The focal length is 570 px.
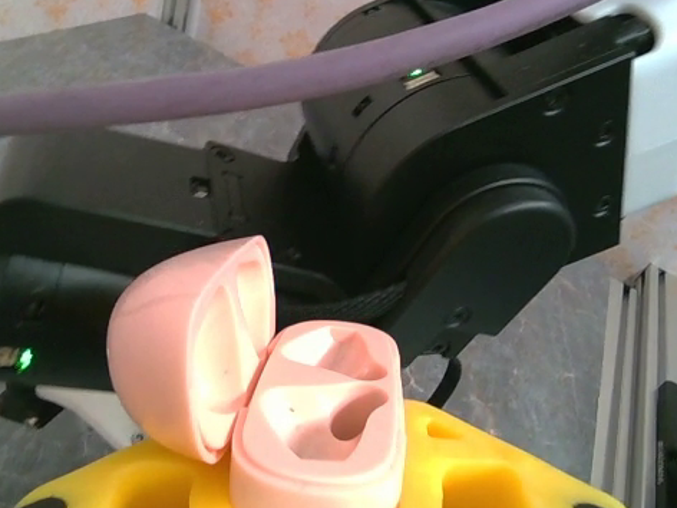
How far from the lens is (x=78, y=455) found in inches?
12.08

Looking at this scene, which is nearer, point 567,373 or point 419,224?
point 419,224

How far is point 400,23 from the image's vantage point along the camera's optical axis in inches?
5.66

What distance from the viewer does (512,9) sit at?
103 millimetres

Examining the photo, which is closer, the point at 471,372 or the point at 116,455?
the point at 116,455

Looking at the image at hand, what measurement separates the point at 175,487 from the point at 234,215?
8.1 cm

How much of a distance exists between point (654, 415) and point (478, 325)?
17.77 inches

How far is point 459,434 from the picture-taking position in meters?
0.079

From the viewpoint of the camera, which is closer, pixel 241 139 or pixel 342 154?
pixel 342 154

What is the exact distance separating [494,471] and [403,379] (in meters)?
0.364

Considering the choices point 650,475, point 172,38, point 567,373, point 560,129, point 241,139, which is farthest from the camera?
point 172,38

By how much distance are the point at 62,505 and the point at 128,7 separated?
821 millimetres

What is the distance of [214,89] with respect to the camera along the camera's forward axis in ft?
0.296

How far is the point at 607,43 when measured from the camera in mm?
114

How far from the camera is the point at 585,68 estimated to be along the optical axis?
0.110 m

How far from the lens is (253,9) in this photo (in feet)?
2.545

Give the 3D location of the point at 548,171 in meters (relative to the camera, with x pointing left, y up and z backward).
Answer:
(-0.046, 0.018, -0.125)

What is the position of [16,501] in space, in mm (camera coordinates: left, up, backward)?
(163, -125, -280)

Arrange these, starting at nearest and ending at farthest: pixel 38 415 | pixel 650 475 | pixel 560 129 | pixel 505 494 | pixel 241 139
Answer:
pixel 505 494, pixel 560 129, pixel 38 415, pixel 650 475, pixel 241 139

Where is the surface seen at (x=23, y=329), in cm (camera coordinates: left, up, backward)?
(7.4, -1.8, -12.9)

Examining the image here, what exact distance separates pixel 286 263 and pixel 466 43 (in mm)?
63

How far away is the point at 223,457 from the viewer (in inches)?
2.80

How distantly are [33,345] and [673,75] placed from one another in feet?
0.505
